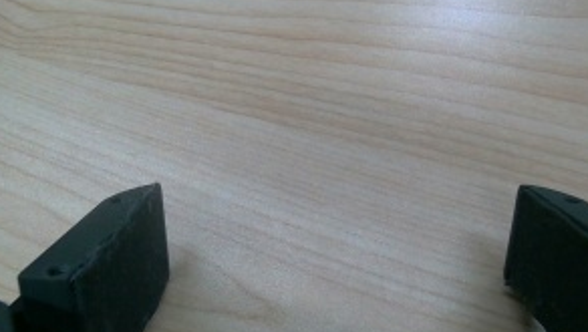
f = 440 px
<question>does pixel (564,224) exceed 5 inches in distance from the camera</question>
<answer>No</answer>
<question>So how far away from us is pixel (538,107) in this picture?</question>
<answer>Approx. 4.9 inches</answer>
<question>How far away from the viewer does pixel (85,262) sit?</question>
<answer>Approx. 2.4 inches</answer>
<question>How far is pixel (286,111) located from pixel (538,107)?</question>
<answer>Approx. 2.8 inches</answer>
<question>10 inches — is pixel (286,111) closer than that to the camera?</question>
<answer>Yes</answer>
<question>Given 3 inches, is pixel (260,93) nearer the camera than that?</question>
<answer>No</answer>
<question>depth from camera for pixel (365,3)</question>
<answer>Approx. 5.8 inches</answer>
